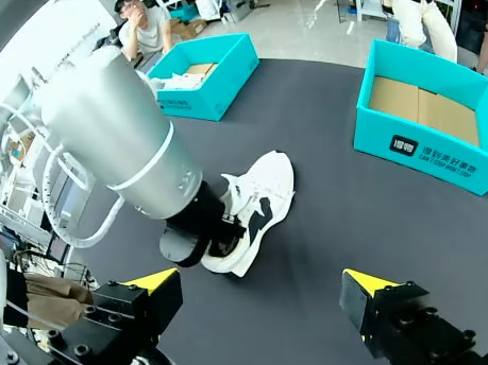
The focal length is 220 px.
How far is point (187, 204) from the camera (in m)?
0.243
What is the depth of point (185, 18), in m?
2.826
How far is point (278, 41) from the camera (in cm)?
209.7
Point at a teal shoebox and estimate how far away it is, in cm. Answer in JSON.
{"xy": [232, 53], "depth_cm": 58.3}
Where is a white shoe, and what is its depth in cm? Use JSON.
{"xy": [258, 196], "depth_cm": 46.9}
